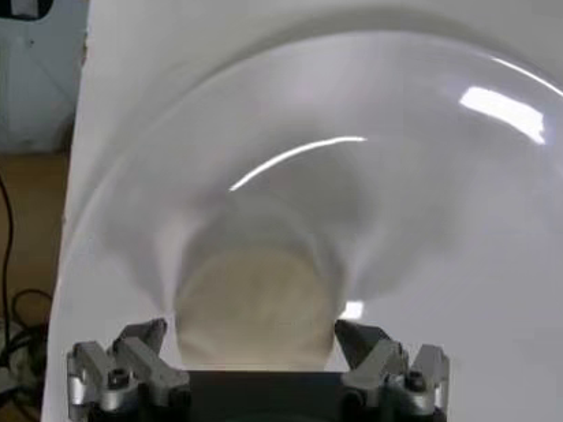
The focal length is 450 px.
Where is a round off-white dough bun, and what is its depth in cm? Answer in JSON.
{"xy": [254, 307], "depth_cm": 21.9}
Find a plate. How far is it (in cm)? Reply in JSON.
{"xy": [473, 197], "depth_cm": 23.0}
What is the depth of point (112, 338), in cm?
23.8
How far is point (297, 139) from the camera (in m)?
0.227
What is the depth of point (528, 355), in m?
0.235
